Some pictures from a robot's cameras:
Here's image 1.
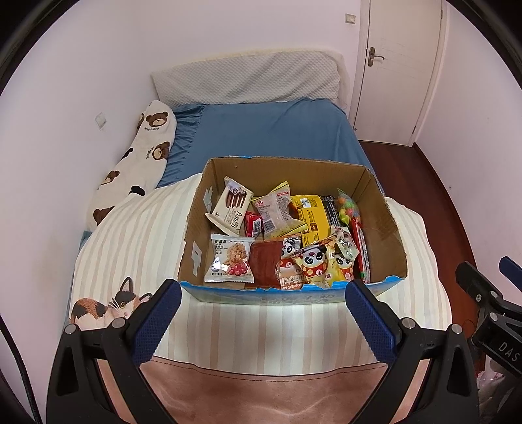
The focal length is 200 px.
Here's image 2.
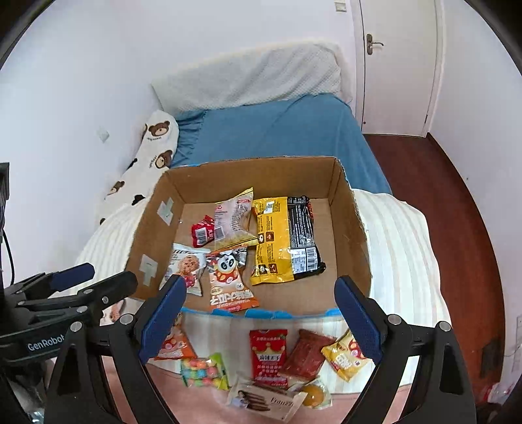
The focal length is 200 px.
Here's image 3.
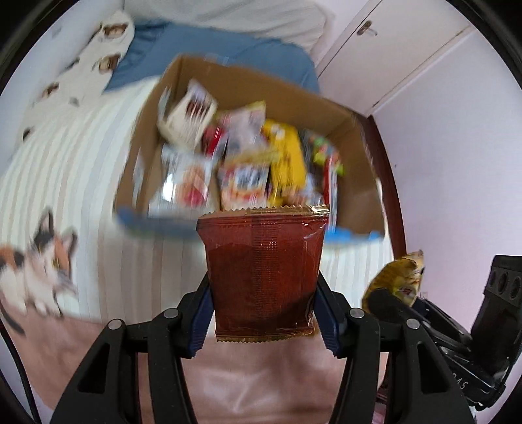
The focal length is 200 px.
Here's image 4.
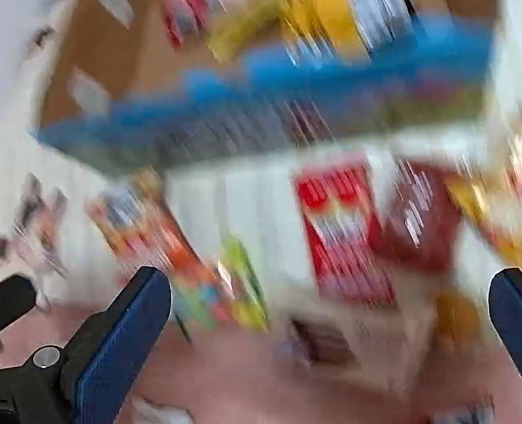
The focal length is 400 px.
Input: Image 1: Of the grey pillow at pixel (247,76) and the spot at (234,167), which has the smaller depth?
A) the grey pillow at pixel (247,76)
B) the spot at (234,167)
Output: B) the spot at (234,167)
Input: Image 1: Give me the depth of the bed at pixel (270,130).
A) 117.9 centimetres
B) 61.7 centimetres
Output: A) 117.9 centimetres
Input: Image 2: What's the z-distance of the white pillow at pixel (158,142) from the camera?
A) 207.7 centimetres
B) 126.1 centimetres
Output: B) 126.1 centimetres
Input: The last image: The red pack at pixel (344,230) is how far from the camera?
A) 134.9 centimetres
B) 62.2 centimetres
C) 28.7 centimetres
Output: C) 28.7 centimetres
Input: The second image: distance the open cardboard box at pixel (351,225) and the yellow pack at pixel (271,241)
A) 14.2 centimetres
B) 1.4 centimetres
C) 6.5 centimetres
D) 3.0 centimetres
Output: A) 14.2 centimetres
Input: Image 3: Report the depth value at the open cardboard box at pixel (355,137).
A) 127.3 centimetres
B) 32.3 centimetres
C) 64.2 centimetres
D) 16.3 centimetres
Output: B) 32.3 centimetres
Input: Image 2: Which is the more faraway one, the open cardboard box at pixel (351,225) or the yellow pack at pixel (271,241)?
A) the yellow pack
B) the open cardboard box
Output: A) the yellow pack
